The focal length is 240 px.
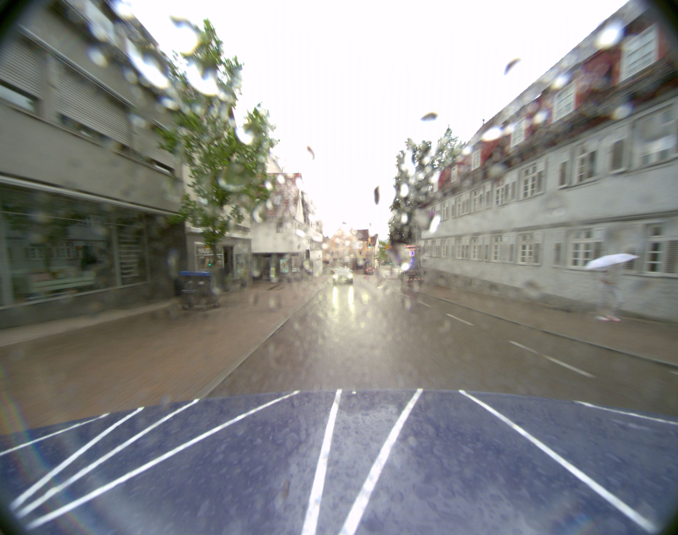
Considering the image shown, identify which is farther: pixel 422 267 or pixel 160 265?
pixel 422 267

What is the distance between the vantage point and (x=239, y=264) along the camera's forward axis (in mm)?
16954

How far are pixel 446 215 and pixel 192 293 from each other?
57.4 ft

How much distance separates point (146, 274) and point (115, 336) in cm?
474

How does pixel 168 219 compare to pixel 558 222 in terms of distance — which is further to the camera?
pixel 558 222

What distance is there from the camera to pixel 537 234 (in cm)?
998

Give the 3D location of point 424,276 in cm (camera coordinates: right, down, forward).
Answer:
(823, 62, 2324)

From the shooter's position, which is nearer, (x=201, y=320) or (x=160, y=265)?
(x=201, y=320)

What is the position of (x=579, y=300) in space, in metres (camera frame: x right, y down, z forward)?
(8.22, 1.03, 8.19)

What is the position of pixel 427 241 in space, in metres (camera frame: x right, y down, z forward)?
(8.32, -2.71, 22.83)

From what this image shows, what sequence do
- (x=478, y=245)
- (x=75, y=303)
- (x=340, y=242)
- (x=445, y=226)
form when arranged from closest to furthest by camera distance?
(x=75, y=303), (x=478, y=245), (x=445, y=226), (x=340, y=242)

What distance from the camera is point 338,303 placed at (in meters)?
10.7

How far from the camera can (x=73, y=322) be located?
679cm

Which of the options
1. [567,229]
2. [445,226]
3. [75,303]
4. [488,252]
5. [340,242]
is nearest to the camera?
[75,303]

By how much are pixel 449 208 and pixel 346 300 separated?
451 inches

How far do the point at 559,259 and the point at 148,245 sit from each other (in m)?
15.8

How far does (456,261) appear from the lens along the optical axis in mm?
16811

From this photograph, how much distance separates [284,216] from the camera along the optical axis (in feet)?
65.7

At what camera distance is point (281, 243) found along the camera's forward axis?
67.1 feet

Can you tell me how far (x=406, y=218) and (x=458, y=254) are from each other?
1147cm

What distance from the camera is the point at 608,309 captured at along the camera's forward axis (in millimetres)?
6467

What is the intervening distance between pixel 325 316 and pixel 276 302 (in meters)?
3.49

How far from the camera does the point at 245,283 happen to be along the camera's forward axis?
14.8 m
